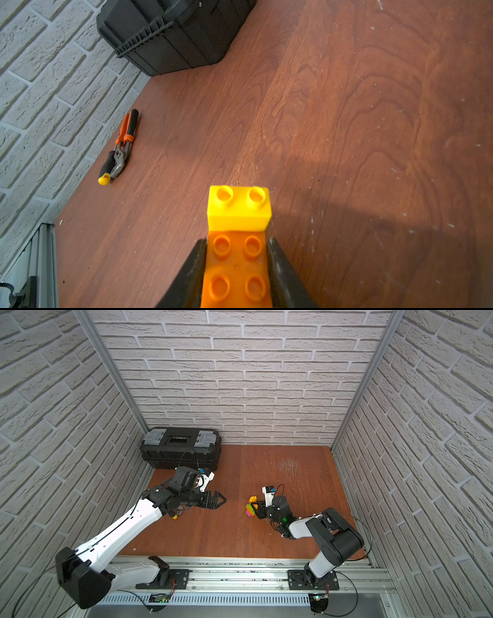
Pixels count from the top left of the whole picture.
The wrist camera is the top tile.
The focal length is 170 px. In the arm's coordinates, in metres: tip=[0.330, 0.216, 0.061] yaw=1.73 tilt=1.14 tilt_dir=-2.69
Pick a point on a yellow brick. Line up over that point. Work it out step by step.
Yellow brick: pixel (238, 208)
Where the gripper would land: (238, 250)
Offset right in the picture ≈ 0.011 m
Offset up in the picture ≈ 0.014 m
Picture right, in the arm's axes = (cos(yaw), sin(yaw)) = (cos(1.73), sin(1.73)) = (-0.159, 0.987)
Picture up, in the arm's axes = (-sin(yaw), cos(yaw)) = (-0.987, -0.159)
Move = offset right · picture right + offset up · picture up = 0.011 · (-0.159, 0.987) + 0.014 · (-0.987, -0.159) = (-0.016, 0.009) m
Goal = tip + move = (0.330, 0.216) + (-0.016, 0.009) = (0.314, 0.225) m
Length of the move = √((-0.016)² + 0.009²) = 0.018 m
Lined up before moving (within 0.02 m)? 0.018 < 0.02, so yes
